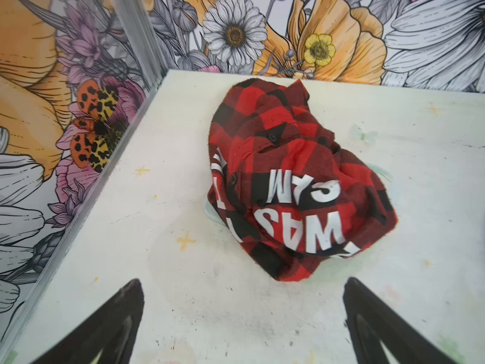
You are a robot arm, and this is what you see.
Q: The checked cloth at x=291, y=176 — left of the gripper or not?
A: No.
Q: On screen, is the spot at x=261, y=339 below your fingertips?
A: Yes.
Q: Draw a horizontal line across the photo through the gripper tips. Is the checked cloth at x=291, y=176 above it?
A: Yes.
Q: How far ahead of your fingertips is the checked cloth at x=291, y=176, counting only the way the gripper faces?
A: ~12.8 centimeters.
